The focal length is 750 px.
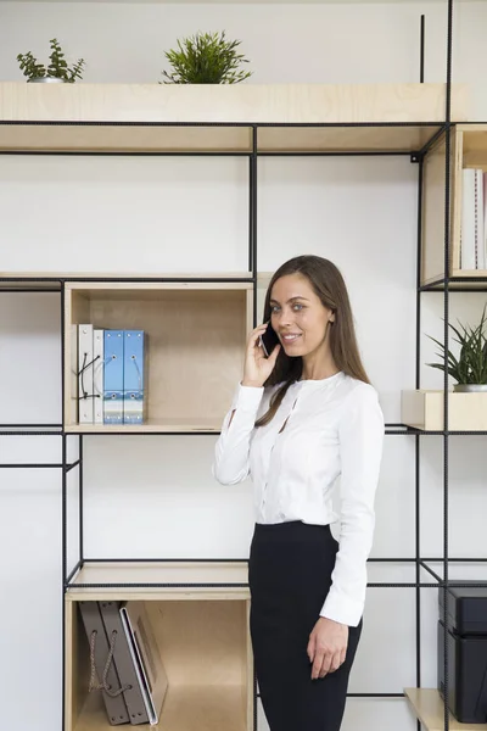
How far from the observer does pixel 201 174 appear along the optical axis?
2492 mm

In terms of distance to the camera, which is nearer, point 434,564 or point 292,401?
point 292,401

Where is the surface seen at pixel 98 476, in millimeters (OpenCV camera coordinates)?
(-485, 371, 2492)

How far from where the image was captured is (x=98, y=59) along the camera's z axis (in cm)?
248

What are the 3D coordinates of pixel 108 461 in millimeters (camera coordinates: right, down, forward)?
(-449, 319, 2496)

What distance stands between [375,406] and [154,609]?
1.22 metres

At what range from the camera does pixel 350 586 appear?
1.59 meters

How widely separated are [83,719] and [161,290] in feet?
4.21

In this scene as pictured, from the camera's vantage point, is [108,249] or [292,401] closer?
[292,401]

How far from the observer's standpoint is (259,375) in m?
1.83

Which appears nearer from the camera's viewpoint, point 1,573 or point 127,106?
point 127,106

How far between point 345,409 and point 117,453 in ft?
3.52

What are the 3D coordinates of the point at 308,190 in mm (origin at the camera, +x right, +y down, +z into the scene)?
(218, -585, 2502)

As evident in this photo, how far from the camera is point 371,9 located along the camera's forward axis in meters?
2.49

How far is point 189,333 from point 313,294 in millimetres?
784

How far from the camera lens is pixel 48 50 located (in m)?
2.47

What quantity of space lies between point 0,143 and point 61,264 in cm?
42

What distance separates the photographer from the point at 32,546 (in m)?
2.49

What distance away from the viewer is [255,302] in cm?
208

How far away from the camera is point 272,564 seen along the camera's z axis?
1.72 metres

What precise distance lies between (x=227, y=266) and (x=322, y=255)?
32 cm
